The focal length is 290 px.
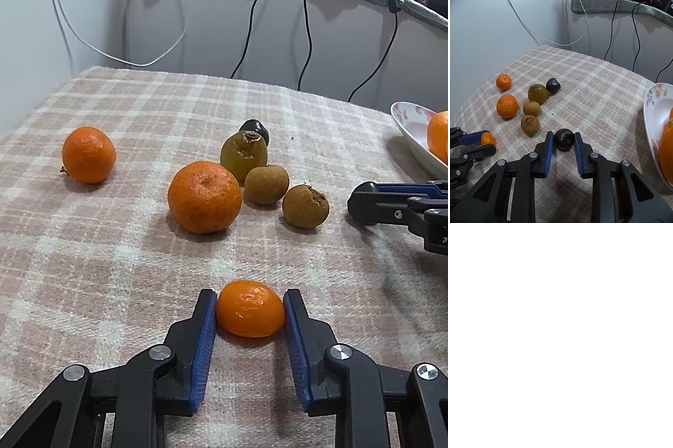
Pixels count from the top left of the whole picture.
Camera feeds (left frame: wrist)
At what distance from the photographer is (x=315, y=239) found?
0.161 meters

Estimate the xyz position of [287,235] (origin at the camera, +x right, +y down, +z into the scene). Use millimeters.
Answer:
(36, 6, 161)

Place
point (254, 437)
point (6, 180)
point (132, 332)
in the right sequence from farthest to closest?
point (6, 180)
point (132, 332)
point (254, 437)

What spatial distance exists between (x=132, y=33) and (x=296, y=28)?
11.50 inches

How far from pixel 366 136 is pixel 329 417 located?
0.885ft

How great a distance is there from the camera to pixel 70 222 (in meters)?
0.148

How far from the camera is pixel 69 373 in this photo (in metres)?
0.067

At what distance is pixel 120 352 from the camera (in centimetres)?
10.7

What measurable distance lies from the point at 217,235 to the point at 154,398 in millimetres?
100

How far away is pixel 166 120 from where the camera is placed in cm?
23.4

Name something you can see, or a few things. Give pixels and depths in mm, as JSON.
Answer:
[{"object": "large mandarin", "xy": [205, 197], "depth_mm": 140}, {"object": "green-brown fruit", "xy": [244, 152], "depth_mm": 182}, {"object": "small mandarin", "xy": [250, 308], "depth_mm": 107}, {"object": "smaller mandarin", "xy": [88, 154], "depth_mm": 158}]

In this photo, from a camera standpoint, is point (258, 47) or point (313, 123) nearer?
point (313, 123)

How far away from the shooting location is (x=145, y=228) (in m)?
0.153

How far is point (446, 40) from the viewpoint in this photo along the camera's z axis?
353mm

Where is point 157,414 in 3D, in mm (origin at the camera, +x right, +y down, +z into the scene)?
(-18, 49, 62)

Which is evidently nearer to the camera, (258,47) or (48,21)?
(48,21)

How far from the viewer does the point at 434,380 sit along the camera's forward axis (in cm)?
5.5

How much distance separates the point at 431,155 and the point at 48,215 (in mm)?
291
